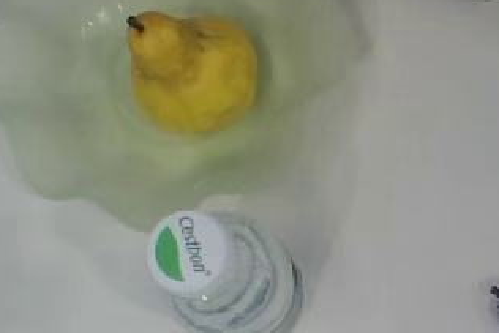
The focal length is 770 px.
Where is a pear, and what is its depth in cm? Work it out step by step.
Position in the image: (193, 68)
Endpoints: (133, 72), (258, 72)
Size in pixels = 258 - 133 = 125 px
Physical size ≈ 7.0 cm
Distance from the camera = focal length · physical size / size in pixels = 770 · 7.0 / 125 = 43.1 cm
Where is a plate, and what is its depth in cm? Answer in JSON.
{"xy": [45, 117], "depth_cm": 47.1}
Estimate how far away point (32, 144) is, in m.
0.452
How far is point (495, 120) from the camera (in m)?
0.441
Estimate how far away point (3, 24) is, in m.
0.468
